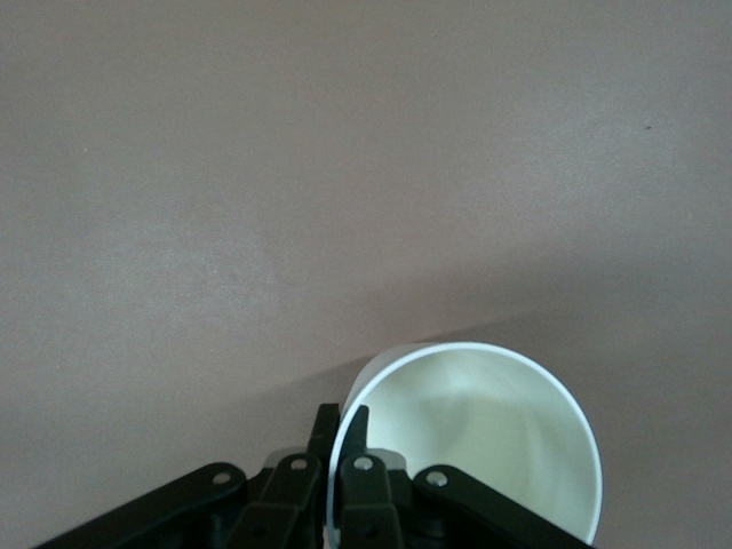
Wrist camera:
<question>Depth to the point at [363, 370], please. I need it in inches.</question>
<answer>8.2 inches</answer>
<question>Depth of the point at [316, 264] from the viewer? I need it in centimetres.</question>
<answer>22.0 centimetres</answer>
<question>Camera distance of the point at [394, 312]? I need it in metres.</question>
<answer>0.220 metres</answer>
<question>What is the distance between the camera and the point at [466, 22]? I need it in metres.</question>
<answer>0.222 metres</answer>
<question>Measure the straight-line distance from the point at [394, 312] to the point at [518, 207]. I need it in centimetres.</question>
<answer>8.1 centimetres</answer>
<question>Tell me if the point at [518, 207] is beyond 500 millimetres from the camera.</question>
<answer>no</answer>
